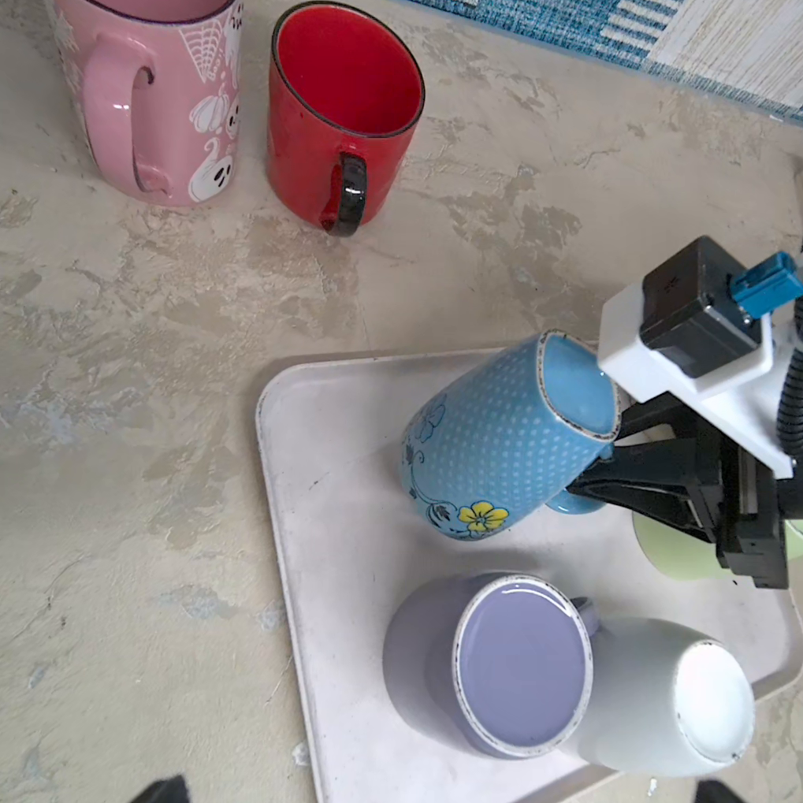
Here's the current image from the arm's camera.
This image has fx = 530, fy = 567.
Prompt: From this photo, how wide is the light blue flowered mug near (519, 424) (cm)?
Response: 7.0 cm

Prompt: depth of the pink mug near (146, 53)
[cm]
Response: 23.3 cm

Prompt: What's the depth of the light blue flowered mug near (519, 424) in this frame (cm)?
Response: 22.7 cm

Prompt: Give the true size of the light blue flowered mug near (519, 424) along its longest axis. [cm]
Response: 10.9 cm

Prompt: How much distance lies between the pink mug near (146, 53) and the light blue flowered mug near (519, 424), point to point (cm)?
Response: 22.3 cm

